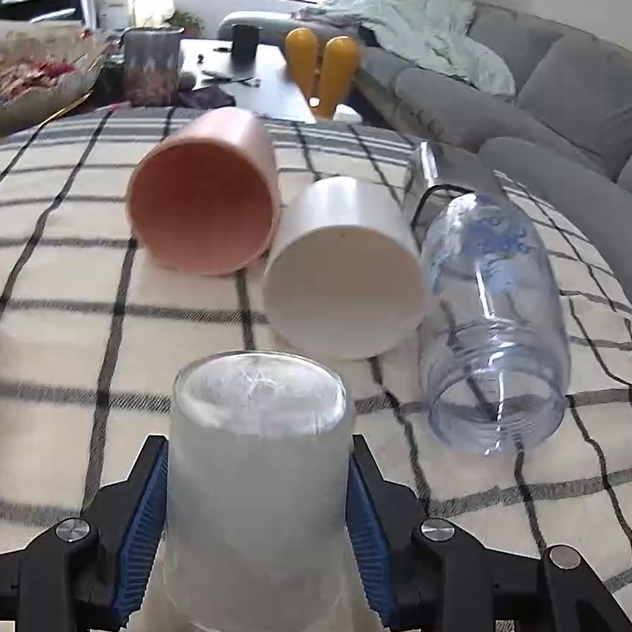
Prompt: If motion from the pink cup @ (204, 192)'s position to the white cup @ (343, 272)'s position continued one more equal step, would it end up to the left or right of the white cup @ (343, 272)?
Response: right

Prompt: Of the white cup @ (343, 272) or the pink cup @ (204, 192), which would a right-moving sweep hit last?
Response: the white cup

